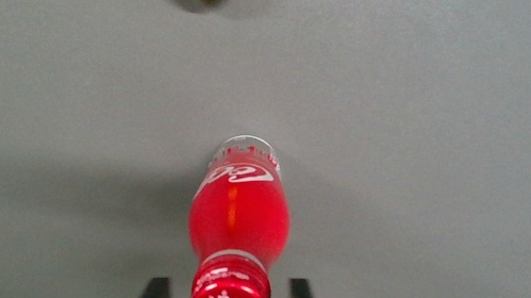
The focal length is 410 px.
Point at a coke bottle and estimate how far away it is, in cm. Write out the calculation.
Location: (238, 221)
Endpoints: (192, 241), (285, 241)
Size in the image = 285 − 192 = 93 px
Physical size ≈ 4.2 cm
Depth = focal length × physical size ÷ size in the image = 410 × 4.2 ÷ 93 = 18.5 cm
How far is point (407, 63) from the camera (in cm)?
29.3
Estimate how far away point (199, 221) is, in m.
0.180
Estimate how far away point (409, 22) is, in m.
0.286
